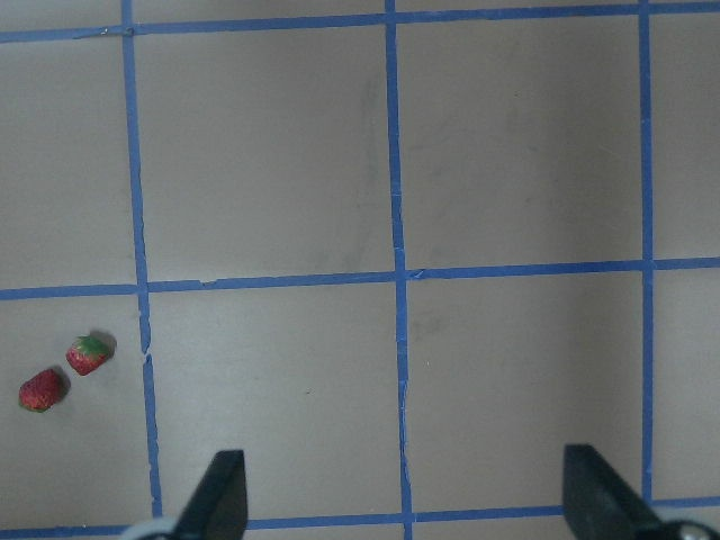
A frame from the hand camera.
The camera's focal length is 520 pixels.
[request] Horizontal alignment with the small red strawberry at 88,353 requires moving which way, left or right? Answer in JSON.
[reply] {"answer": "left"}
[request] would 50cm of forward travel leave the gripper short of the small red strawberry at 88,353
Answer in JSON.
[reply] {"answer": false}
